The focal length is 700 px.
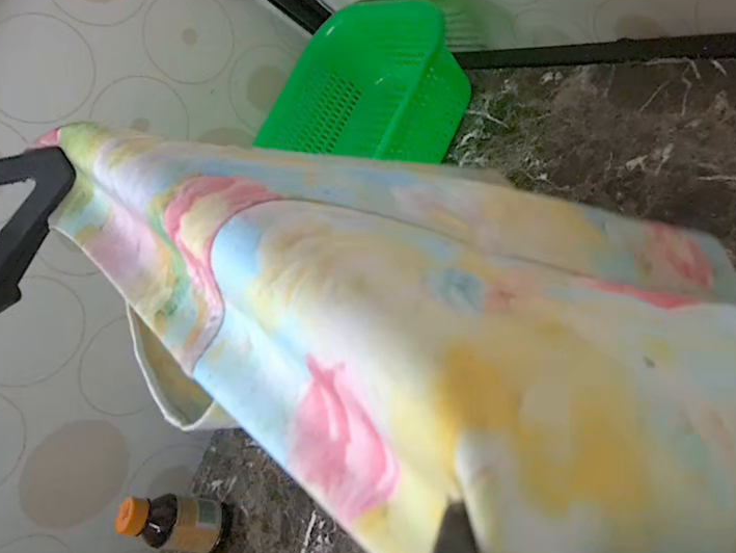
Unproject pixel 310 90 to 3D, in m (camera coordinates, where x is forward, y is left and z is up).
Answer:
(0.852, 0.065, 0.213)

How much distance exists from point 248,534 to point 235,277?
0.63m

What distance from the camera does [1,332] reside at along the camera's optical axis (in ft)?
2.62

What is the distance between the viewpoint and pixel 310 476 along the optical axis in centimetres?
14.2

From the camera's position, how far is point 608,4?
59.1 centimetres

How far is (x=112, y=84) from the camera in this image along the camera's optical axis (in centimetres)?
80.2

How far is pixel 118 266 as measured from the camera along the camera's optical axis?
26.3cm

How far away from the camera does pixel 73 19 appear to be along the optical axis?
2.526 ft

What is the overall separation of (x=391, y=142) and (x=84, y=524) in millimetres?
526

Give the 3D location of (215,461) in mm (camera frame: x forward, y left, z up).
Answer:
(851, 154, -177)

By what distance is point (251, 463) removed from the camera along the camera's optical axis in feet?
2.62

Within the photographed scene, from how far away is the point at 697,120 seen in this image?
1.668 ft

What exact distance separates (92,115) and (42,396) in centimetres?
27.6

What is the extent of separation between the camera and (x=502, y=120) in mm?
684

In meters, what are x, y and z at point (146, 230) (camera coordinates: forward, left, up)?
(0.246, 0.069, 0.016)
